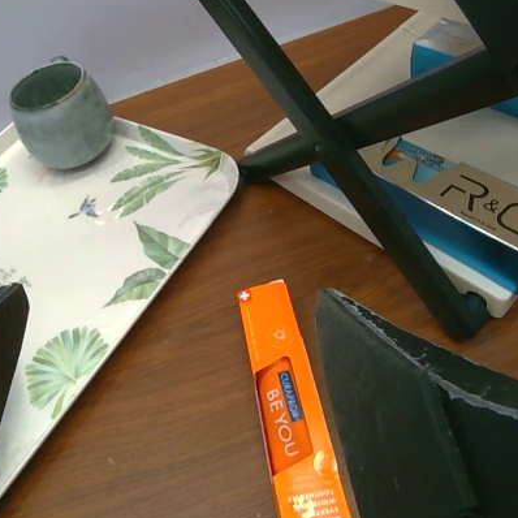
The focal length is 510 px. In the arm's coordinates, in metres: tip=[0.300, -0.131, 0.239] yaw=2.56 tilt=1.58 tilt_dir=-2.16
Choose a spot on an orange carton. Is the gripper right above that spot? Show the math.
Orange carton: pixel (309, 492)
Going straight down, the gripper lands at: (267, 496)
Gap right in the picture ≈ 0.027 m
Gap up in the picture ≈ -0.008 m
Picture right, in the arm's axes = (cos(yaw), sin(yaw)) = (cos(2.56), sin(2.56)) = (-0.836, 0.549)
Picture up, in the arm's axes = (-sin(yaw), cos(yaw)) = (-0.549, -0.836)
Move = gap right * picture right + gap up * picture up = 0.027 * (-0.836, 0.549) + (-0.008) * (-0.549, -0.836) = (-0.018, 0.022) m
New position = tip + move = (0.300, -0.131) + (-0.018, 0.022) = (0.282, -0.109) m
Distance to move = sqrt((-0.018)^2 + 0.022^2) = 0.028 m
Lined up (within 0.02 m)? 0.028 >= 0.02, so no
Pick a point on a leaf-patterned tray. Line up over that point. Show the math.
Leaf-patterned tray: pixel (94, 236)
Going straight down, the gripper lands at: (267, 496)
Gap right in the picture ≈ -0.136 m
Gap up in the picture ≈ 0.223 m
Picture right, in the arm's axes = (cos(yaw), sin(yaw)) = (cos(2.56), sin(2.56)) = (-0.836, 0.549)
Picture up, in the arm's axes = (-sin(yaw), cos(yaw)) = (-0.549, -0.836)
Move = gap right * picture right + gap up * picture up = -0.136 * (-0.836, 0.549) + 0.223 * (-0.549, -0.836) = (-0.009, -0.261) m
New position = tip + move = (0.300, -0.131) + (-0.009, -0.261) = (0.291, -0.392) m
Distance to move = sqrt((-0.009)^2 + (-0.261)^2) = 0.261 m
Lined up before moving (within 0.02 m)? 0.261 >= 0.02, so no
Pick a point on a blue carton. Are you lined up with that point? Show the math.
Blue carton: pixel (496, 227)
Going straight down, the gripper lands at: (267, 496)
Gap right in the picture ≈ 0.166 m
Gap up in the picture ≈ 0.124 m
Picture right, in the arm's axes = (cos(yaw), sin(yaw)) = (cos(2.56), sin(2.56)) = (-0.836, 0.549)
Picture up, in the arm's axes = (-sin(yaw), cos(yaw)) = (-0.549, -0.836)
Move = gap right * picture right + gap up * picture up = 0.166 * (-0.836, 0.549) + 0.124 * (-0.549, -0.836) = (-0.207, -0.013) m
New position = tip + move = (0.300, -0.131) + (-0.207, -0.013) = (0.093, -0.144) m
Distance to move = sqrt((-0.207)^2 + (-0.013)^2) = 0.207 m
Lined up (within 0.02 m)? 0.207 >= 0.02, so no
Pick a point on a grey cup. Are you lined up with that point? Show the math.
Grey cup: pixel (63, 116)
Going straight down, the gripper lands at: (267, 496)
Gap right in the picture ≈ -0.149 m
Gap up in the picture ≈ 0.310 m
Picture right, in the arm's axes = (cos(yaw), sin(yaw)) = (cos(2.56), sin(2.56)) = (-0.836, 0.549)
Picture up, in the arm's axes = (-sin(yaw), cos(yaw)) = (-0.549, -0.836)
Move = gap right * picture right + gap up * picture up = -0.149 * (-0.836, 0.549) + 0.310 * (-0.549, -0.836) = (-0.046, -0.341) m
New position = tip + move = (0.300, -0.131) + (-0.046, -0.341) = (0.254, -0.472) m
Distance to move = sqrt((-0.046)^2 + (-0.341)^2) = 0.344 m
Lined up (within 0.02 m)? 0.344 >= 0.02, so no
